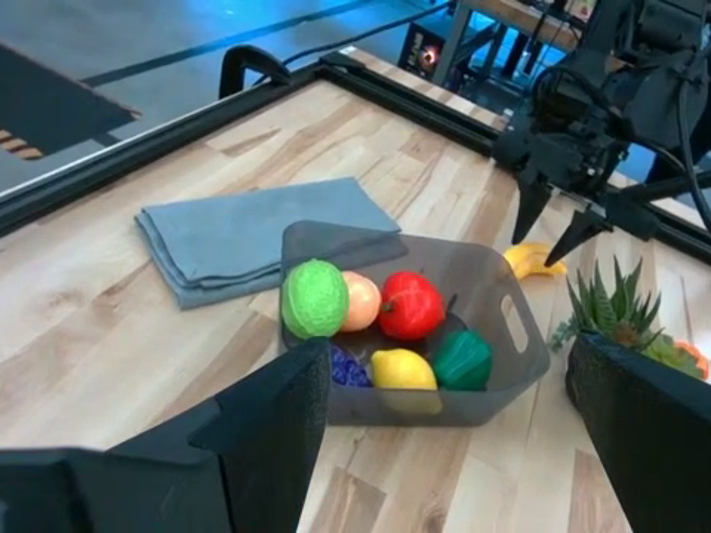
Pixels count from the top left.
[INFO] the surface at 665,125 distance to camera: 38.5 centimeters
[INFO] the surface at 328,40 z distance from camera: 336.4 centimeters
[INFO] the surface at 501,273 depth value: 41.3 centimeters
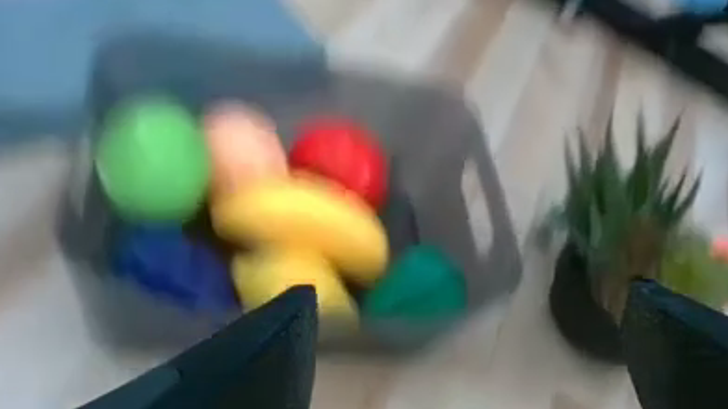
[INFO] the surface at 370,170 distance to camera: 32.7 centimeters
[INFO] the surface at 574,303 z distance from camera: 34.1 centimeters
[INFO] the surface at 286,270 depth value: 28.3 centimeters
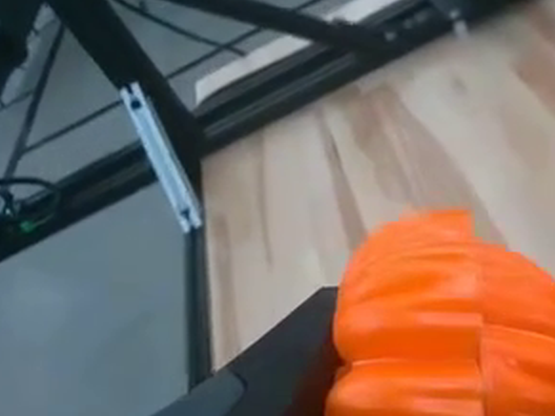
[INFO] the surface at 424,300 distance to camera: 7.3 centimeters
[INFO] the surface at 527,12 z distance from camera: 58.5 centimeters
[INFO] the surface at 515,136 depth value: 47.8 centimeters
